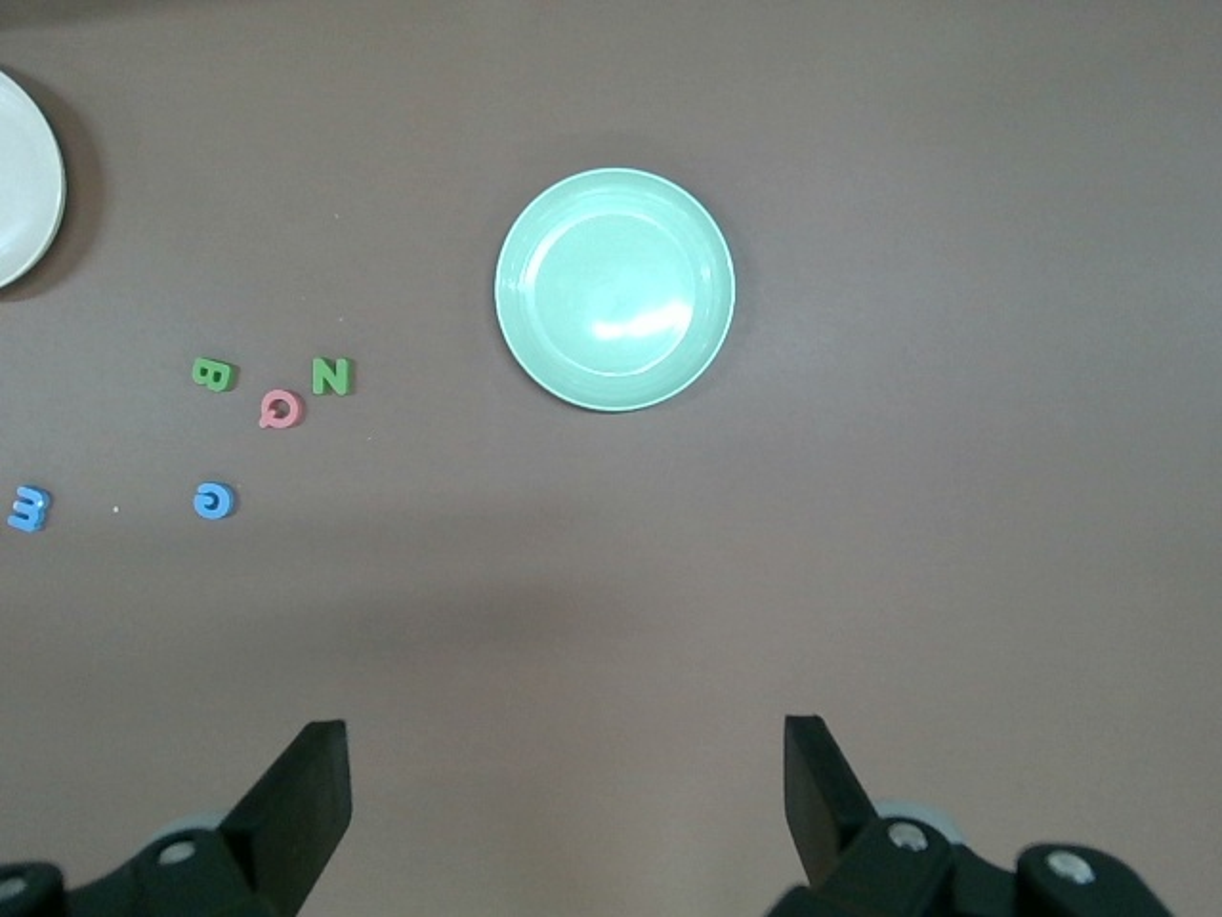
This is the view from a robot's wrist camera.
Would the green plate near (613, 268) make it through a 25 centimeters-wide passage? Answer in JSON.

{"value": true}

